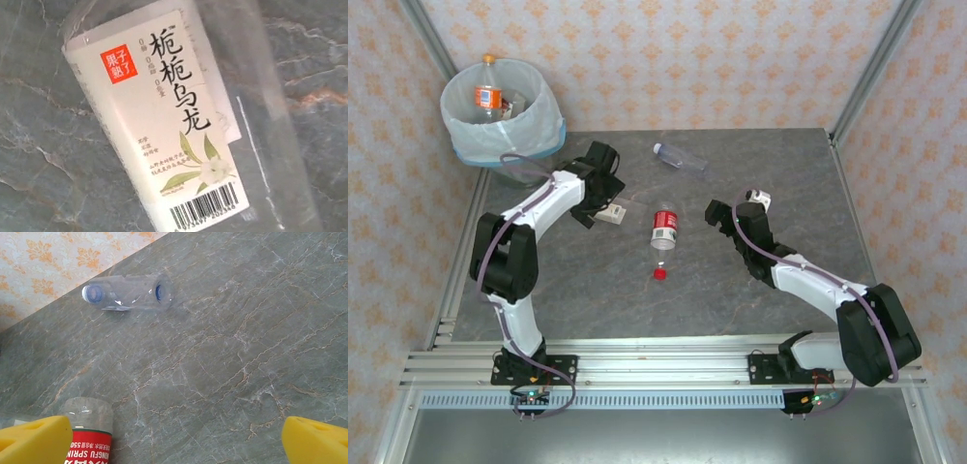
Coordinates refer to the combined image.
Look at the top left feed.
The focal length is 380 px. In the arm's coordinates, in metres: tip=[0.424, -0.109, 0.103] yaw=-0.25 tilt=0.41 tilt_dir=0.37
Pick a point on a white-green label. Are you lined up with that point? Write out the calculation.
White-green label: pixel (172, 126)
Spot straight below the gripper: (124, 163)
Error right in the picture ~ 0.016 m
Error up in the picture ~ 0.013 m
Picture right, in the arm's axes = (cos(yaw), sin(yaw)) = (cos(-0.25), sin(-0.25)) = (0.969, -0.247)
Picture up, in the arm's axes = (-sin(yaw), cos(yaw)) = (0.247, 0.969)
Move = error right * picture right + error up * picture up = 0.016 * (0.969, -0.247) + 0.013 * (0.247, 0.969) = (0.019, 0.009) m
Goal = tip + move = (0.424, -0.109) + (0.019, 0.009) = (0.443, -0.100) m
Distance to move = sqrt(0.019**2 + 0.009**2) = 0.021 m
Lined up (within 0.02 m)? 0.021 >= 0.02, so no
